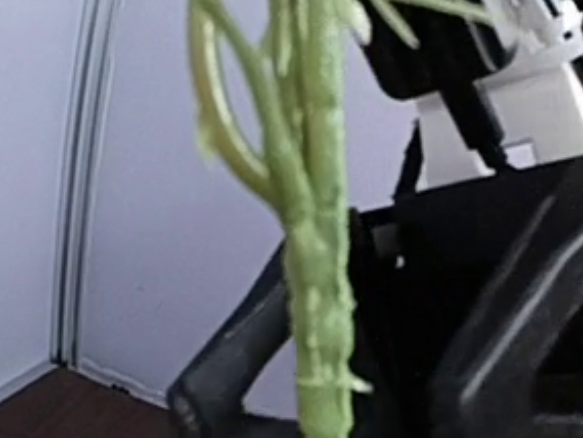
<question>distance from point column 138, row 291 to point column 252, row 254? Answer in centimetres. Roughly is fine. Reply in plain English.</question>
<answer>Around 17 centimetres.</answer>
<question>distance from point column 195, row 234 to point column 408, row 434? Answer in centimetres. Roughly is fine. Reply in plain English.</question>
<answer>Around 66 centimetres.</answer>
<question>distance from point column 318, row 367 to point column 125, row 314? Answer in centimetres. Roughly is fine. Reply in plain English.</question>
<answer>Around 83 centimetres.</answer>
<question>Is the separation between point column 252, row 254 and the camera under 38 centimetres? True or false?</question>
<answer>false</answer>
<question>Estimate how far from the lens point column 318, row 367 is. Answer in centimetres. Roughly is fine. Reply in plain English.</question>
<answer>It's 8 centimetres away.</answer>
